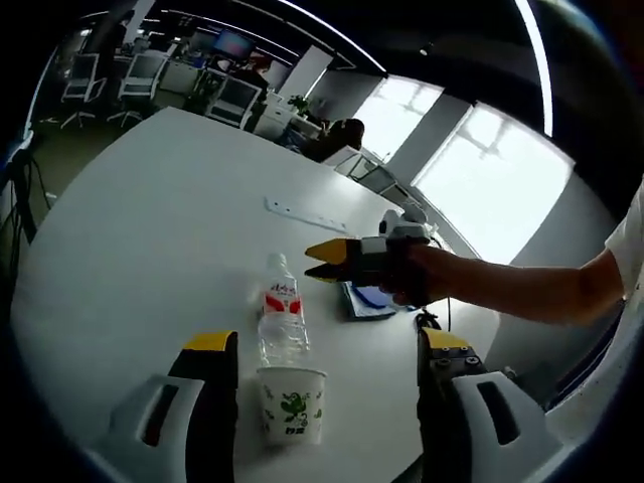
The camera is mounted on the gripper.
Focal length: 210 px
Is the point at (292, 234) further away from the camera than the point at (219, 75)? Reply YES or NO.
NO.
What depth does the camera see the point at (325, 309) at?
0.35 metres.
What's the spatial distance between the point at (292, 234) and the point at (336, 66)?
6.53 metres.
